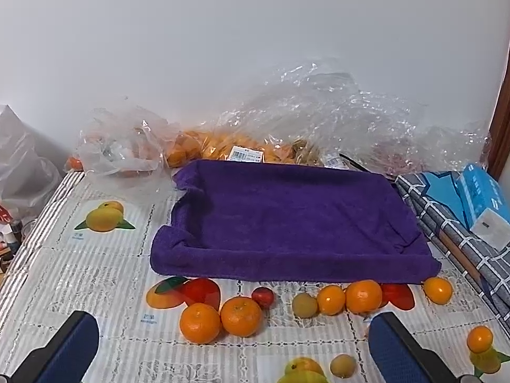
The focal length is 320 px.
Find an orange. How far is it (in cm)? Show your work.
Pixel: (200, 318)
Endpoints: (179, 323), (220, 323)
Span in pixels = 220 − 179 = 41 px
True span ≈ 3.9 cm
Distance from the camera = focal length × true span ÷ span in pixels = 320 × 3.9 ÷ 41 = 30.4 cm
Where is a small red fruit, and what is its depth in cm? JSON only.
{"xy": [264, 297], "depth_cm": 33.8}
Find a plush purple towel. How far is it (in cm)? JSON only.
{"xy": [244, 221], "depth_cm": 45.1}
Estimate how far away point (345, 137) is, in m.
0.582
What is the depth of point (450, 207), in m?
0.463
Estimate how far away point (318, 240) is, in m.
0.432
